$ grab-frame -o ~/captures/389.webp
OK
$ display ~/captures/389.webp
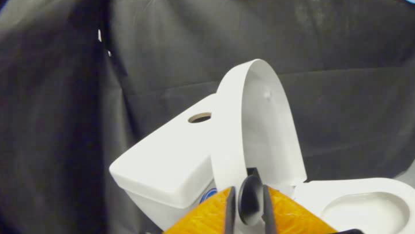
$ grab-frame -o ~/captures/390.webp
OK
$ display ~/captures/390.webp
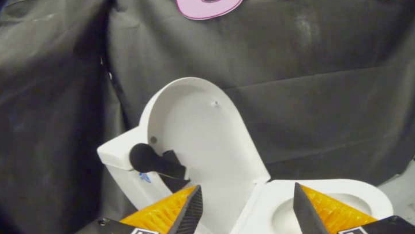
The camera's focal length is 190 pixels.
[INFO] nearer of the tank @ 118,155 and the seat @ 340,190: the tank
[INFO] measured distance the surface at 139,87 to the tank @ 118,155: 540 mm
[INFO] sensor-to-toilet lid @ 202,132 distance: 455 mm
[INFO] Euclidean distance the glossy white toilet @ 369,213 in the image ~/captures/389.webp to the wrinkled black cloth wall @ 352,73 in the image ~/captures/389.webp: 565 mm
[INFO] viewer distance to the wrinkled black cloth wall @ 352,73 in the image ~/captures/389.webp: 527 mm
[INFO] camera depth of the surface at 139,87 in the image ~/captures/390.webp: 759 mm
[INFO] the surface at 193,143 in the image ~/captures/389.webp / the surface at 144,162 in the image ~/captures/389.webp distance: 67 mm
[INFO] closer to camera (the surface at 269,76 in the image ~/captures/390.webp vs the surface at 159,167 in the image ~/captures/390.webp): the surface at 159,167 in the image ~/captures/390.webp
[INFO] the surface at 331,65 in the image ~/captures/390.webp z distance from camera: 597 mm
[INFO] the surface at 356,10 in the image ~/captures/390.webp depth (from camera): 470 mm
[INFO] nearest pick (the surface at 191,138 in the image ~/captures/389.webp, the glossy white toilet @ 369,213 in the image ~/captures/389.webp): the surface at 191,138 in the image ~/captures/389.webp
